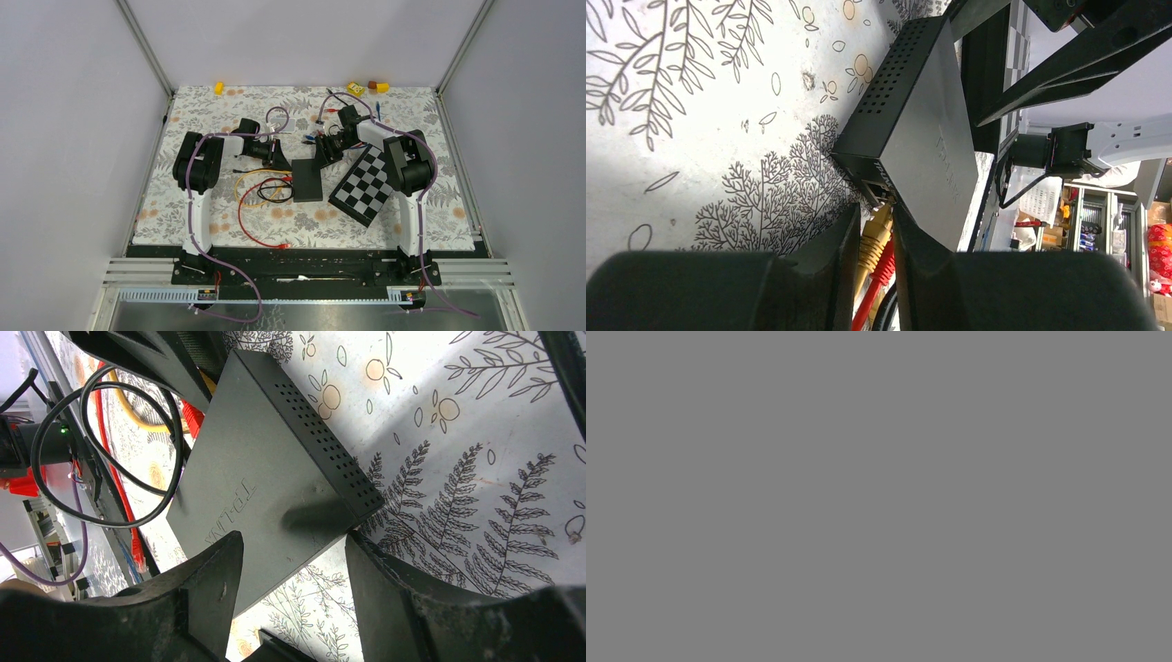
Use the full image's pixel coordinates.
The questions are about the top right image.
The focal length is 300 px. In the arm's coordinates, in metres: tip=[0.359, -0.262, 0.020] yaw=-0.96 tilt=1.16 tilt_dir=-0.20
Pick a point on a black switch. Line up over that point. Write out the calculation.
Black switch: pixel (924, 131)
Spot straight below the gripper: (875, 205)
Error right in the image ~ 0.023 m
Error up in the image ~ 0.036 m
Image right, in the arm's axes = (cos(yaw), sin(yaw)) = (cos(-0.96), sin(-0.96)) = (0.574, -0.819)
Image up, in the arm's axes = (-sin(yaw), cos(yaw)) = (0.819, 0.574)
Move = error right * image right + error up * image up = 0.023 * (0.574, -0.819) + 0.036 * (0.819, 0.574) = (0.043, 0.002) m
Goal = tip + move = (0.359, -0.262) + (0.043, 0.002) = (0.402, -0.260) m
Length of the move = sqrt(0.043**2 + 0.002**2) = 0.043 m
Already lined up (within 0.02 m)? 0.043 >= 0.02, so no
